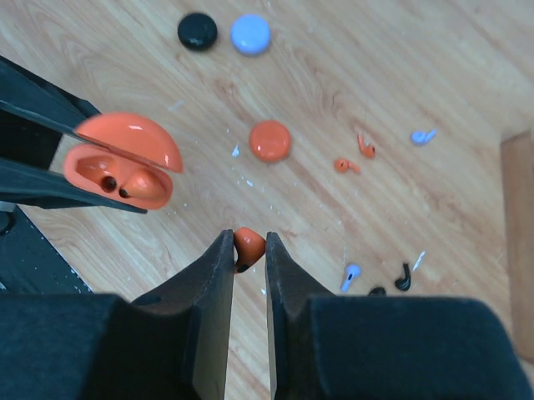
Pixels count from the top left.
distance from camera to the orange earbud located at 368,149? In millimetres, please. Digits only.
391
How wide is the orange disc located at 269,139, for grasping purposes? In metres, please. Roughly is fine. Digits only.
0.05
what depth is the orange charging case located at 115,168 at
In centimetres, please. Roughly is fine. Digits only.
15
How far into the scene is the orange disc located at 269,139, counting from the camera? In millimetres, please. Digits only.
376
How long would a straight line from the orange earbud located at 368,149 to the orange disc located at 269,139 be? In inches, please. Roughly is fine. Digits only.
5
